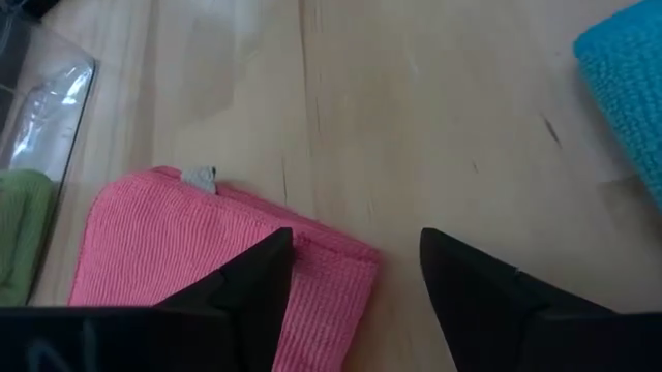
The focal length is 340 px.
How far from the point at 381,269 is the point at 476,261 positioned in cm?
4.4

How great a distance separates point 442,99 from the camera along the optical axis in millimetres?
124

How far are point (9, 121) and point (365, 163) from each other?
432 mm

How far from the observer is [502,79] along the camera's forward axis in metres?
0.115

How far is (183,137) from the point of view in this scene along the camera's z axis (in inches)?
7.71

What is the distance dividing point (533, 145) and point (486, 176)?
17mm

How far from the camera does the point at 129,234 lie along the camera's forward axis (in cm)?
15.0

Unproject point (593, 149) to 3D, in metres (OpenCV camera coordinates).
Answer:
(0.076, -0.012, 0.097)

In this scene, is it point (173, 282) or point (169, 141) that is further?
point (169, 141)

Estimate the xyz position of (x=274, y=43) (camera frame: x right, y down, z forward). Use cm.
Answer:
(-3.2, -7.8, 17.9)

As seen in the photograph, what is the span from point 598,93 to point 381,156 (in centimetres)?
6.8

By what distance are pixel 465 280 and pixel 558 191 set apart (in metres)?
0.045

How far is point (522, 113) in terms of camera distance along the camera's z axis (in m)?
0.109

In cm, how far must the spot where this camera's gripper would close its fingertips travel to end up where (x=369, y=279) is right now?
1.1

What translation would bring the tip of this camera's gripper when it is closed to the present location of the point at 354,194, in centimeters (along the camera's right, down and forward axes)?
(-0.2, -1.7, 2.1)

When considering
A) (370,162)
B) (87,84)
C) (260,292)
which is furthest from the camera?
(87,84)

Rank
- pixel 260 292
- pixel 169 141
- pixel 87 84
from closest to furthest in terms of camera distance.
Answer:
pixel 260 292
pixel 169 141
pixel 87 84

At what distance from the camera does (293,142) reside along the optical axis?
0.504ft

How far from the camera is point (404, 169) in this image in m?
0.123

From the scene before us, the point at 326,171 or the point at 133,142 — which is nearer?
the point at 326,171

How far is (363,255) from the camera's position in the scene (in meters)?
0.114

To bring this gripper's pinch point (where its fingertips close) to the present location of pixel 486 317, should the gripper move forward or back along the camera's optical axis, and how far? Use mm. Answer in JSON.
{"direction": "back", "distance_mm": 39}

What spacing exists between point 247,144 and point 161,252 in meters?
0.064

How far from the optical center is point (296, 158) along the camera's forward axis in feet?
0.491

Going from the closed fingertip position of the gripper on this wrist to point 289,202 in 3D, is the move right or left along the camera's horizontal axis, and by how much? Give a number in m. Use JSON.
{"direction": "left", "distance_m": 0.029}

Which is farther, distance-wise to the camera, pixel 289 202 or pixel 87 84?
pixel 87 84

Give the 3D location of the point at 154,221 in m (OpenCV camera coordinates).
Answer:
(-0.079, 0.014, 0.147)
